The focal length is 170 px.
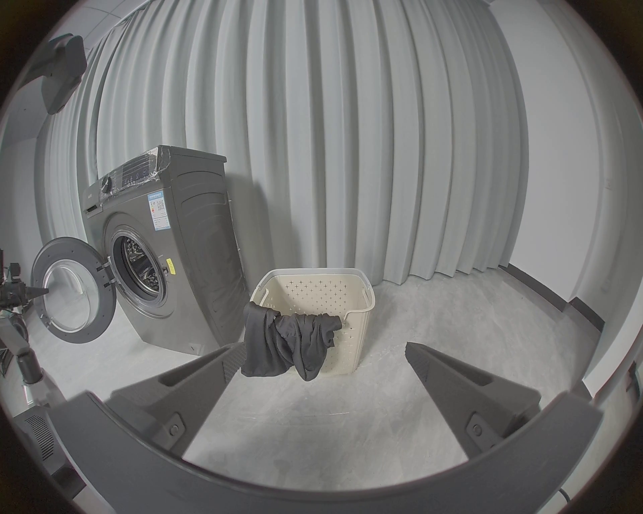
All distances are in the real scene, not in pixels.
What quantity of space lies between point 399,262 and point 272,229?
825mm

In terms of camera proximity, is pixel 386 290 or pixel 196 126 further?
pixel 386 290

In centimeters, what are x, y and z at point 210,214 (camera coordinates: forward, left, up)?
(60.2, 43.5, 16.5)

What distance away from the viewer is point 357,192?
0.95m

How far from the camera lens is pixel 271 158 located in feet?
2.65

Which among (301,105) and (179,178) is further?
(301,105)

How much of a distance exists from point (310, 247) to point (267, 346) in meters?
0.65

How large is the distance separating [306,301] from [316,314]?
8.6cm

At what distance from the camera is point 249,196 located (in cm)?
91.7

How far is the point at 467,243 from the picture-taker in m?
1.10

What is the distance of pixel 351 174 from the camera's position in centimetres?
87.5

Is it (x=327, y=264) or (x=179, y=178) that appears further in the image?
(x=327, y=264)

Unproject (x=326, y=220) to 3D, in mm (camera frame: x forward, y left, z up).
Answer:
(1020, -28, 215)

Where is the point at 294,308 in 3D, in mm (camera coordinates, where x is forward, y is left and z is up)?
(767, 125, -236)

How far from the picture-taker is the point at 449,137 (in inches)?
30.16

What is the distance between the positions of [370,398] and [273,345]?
40.7 cm

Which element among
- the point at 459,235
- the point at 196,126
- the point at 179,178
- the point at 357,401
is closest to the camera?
the point at 179,178

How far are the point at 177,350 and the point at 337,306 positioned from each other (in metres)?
0.83

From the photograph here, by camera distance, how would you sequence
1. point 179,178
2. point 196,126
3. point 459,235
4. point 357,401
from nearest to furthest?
point 179,178 < point 357,401 < point 196,126 < point 459,235

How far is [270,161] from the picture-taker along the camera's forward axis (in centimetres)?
80.7

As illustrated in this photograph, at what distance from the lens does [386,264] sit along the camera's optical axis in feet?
3.77

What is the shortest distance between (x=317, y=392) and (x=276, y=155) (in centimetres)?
109.7

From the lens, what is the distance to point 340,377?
59.5 cm
